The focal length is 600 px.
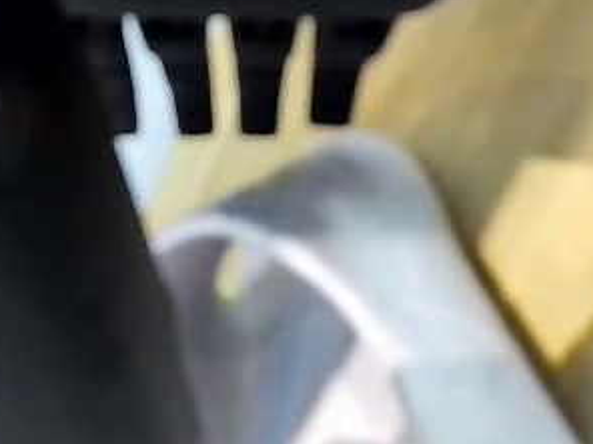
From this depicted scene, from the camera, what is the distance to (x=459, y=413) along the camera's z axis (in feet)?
0.337

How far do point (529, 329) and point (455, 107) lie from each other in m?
0.068

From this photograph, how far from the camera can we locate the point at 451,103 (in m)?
0.168

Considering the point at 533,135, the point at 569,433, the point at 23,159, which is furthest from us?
the point at 533,135

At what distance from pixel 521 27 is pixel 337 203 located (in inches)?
2.55

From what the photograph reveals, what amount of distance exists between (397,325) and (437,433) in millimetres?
19

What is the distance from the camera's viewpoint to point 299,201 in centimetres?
13.6

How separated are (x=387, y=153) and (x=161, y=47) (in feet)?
0.201

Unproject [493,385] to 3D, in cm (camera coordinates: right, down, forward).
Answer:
(3.2, 2.6, 10.6)

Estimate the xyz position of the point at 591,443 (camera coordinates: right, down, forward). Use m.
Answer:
(0.046, 0.034, 0.103)

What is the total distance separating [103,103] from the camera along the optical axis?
0.189ft

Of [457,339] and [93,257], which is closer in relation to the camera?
[93,257]

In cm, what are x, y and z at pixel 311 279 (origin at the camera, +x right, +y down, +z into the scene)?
(0.3, 1.1, 12.1)

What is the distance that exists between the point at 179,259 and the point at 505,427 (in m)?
0.088

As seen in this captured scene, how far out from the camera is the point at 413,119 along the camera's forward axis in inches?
7.29

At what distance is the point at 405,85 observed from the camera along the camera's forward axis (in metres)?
0.197

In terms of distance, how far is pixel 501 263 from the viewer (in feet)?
0.438

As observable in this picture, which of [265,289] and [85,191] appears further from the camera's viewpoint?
[265,289]

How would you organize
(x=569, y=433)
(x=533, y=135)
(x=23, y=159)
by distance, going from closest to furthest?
(x=23, y=159) → (x=569, y=433) → (x=533, y=135)

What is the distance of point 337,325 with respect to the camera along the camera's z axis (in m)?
0.147

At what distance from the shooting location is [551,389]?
0.371ft

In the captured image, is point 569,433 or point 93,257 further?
point 569,433

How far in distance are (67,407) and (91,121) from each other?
28 mm
